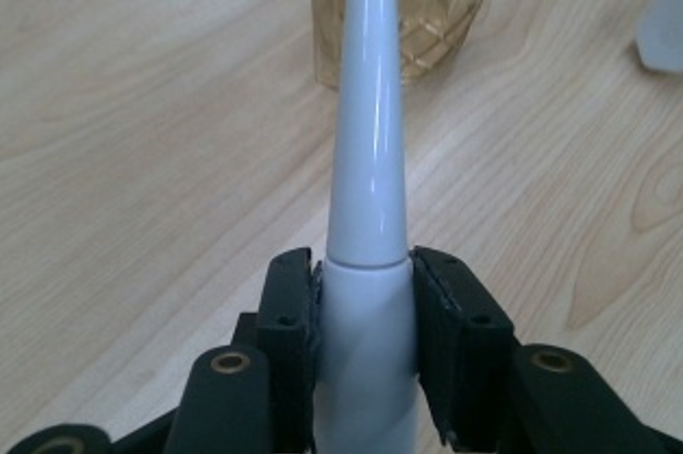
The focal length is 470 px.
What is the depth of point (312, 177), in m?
0.21
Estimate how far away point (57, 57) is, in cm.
22.6
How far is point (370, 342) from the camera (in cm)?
9.0
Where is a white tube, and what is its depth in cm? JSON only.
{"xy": [366, 372], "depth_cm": 9.1}
